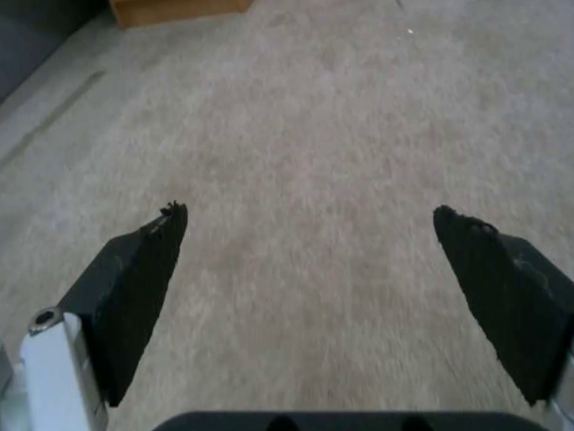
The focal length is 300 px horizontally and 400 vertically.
Tell me how far into the scene point (117, 286) sits, measured from the camera. Use meters. Number only.
0.079

Please tell me whether point (255, 102) or point (164, 66) is farther from the camera.
point (164, 66)

which of point (139, 165) and point (287, 256) does the camera see from farther away
point (139, 165)

Verify: point (273, 246) has smaller depth from the camera than point (192, 122). Yes or no?
Yes

